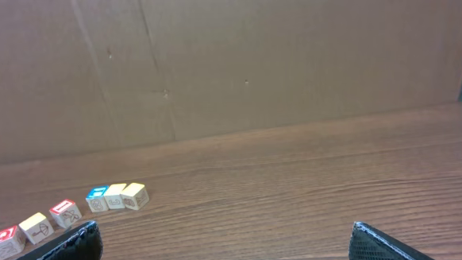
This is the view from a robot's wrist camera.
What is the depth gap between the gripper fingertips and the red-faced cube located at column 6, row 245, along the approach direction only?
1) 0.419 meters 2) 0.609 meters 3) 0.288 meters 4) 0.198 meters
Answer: 4) 0.198 meters
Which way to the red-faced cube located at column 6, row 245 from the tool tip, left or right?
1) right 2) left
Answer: 2) left
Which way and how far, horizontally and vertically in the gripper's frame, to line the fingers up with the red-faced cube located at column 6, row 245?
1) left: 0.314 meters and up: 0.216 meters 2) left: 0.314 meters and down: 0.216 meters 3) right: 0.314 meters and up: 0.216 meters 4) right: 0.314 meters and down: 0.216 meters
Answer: 2) left: 0.314 meters and down: 0.216 meters
